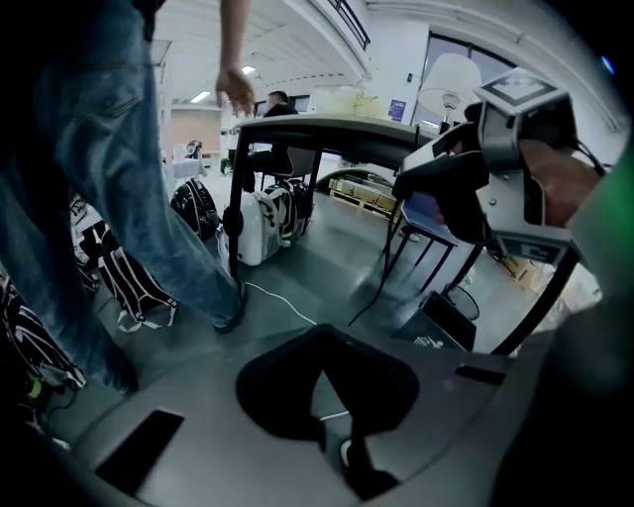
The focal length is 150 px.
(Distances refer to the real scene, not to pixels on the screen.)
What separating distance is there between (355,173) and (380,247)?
1436mm

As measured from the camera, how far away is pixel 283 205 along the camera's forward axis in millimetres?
886

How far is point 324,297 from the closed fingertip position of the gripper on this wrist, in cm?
70.7

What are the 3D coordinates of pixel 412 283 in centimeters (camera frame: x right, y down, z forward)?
(69.0, 23.7, 101.7)

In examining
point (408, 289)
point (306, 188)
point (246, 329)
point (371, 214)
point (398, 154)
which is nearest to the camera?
point (398, 154)

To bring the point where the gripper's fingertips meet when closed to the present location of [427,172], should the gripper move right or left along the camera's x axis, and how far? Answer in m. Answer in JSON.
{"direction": "right", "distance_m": 0.100}

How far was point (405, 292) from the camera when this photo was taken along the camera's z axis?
36.57 inches

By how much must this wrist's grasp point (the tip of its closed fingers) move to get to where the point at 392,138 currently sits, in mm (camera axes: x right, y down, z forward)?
(111, -243, 90)

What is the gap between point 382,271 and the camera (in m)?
1.062

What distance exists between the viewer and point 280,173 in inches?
49.52

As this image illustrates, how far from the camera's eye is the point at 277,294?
29.40 inches

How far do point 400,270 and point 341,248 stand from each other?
51.7 centimetres

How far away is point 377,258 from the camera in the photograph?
1193mm

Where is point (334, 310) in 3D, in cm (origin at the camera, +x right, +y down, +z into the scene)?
(6.9, 29.7, 73.4)

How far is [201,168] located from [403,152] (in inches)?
95.30

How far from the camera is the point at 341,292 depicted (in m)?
0.839

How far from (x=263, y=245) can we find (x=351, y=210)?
1561 mm

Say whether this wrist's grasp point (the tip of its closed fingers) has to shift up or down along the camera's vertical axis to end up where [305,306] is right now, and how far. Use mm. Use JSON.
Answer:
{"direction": "down", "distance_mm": 218}

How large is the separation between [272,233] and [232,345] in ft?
1.999

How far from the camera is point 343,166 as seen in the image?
9.448 feet

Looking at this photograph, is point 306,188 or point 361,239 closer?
point 306,188

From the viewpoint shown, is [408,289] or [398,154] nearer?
[398,154]

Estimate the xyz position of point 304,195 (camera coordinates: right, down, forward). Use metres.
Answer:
(-0.123, -0.433, 1.099)

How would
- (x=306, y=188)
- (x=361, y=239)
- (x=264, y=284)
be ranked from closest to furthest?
(x=264, y=284), (x=306, y=188), (x=361, y=239)

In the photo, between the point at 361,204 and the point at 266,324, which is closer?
the point at 266,324

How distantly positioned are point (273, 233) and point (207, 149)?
20.560 feet

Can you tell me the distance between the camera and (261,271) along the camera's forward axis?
2.776 feet
